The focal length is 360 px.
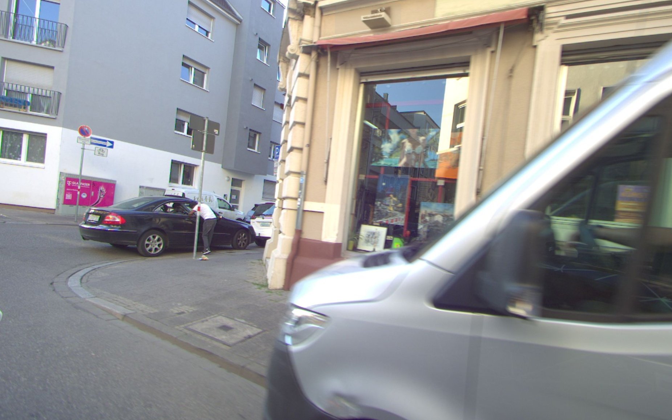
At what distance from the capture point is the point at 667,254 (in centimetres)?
105

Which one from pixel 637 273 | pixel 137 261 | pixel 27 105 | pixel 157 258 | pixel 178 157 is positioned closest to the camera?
pixel 637 273

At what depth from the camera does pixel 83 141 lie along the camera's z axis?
13.6 m

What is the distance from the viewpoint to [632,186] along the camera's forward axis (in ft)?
3.37

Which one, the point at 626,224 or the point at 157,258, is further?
the point at 157,258

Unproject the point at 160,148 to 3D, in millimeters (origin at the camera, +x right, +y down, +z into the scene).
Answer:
(-8868, -2978, 18311)

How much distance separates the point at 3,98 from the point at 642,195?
1946 centimetres

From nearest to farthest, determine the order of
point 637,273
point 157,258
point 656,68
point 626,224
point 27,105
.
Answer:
point 656,68 → point 637,273 → point 626,224 → point 157,258 → point 27,105

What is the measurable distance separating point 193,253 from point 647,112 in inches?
405

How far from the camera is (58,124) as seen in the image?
576 inches

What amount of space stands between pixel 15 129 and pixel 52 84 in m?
2.21

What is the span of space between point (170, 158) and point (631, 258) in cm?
2036

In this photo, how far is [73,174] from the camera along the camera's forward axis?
15.0 meters

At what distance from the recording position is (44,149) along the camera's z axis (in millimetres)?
14738

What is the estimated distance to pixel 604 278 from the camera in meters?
1.14

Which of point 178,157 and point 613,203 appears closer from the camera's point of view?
point 613,203

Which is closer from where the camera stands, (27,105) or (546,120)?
(546,120)

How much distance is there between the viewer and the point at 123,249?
9.16 m

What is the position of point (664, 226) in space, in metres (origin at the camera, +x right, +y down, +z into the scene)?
(0.96, 0.05, 1.04)

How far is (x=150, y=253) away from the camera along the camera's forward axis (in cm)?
843

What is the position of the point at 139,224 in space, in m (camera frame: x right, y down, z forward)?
(-4.51, 0.33, 8.26)

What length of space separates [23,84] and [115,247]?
10351mm

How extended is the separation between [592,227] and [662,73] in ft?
1.60
